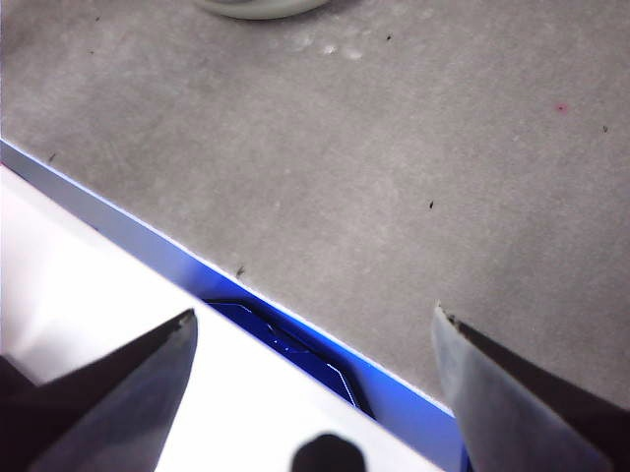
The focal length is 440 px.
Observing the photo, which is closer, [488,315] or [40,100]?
[488,315]

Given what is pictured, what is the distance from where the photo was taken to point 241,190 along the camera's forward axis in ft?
1.235

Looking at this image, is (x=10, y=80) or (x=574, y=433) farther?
(x=10, y=80)

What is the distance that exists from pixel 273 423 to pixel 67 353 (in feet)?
0.577

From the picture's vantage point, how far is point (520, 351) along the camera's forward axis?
309 millimetres

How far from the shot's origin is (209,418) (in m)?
0.323

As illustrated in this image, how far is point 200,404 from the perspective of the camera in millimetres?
327

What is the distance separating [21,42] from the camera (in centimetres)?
45.5

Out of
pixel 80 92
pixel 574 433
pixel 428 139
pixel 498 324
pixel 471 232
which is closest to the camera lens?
pixel 574 433

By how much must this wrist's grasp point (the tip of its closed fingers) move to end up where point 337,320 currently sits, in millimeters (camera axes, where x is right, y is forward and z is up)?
(11, 200, -39)

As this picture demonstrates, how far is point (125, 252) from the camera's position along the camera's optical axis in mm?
375

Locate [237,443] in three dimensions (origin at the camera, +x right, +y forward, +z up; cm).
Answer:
(-6.0, 31.6, -14.9)

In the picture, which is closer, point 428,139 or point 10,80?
point 428,139

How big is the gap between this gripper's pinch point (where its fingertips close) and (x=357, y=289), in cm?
20.7

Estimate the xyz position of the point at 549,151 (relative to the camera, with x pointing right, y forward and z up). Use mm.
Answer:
(177, 348, 65)

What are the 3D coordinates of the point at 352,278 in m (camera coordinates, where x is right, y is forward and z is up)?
(0.023, 0.342, -0.034)

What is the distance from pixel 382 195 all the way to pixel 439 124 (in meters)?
0.078

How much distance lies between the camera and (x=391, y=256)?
34.3cm

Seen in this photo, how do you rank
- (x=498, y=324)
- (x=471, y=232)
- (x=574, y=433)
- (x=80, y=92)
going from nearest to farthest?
(x=574, y=433) < (x=498, y=324) < (x=471, y=232) < (x=80, y=92)

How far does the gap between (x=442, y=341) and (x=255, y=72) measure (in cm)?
35.1

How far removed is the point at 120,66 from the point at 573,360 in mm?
460

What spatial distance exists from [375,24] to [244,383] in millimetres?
330

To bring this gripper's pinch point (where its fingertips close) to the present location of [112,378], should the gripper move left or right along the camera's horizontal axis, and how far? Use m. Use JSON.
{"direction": "left", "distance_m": 0.040}

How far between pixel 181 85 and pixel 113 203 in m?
0.126

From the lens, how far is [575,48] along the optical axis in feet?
1.217

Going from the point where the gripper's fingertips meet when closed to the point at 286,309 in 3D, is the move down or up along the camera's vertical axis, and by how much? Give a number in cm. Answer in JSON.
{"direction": "down", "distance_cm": 3.2}

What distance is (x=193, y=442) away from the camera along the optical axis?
320 mm
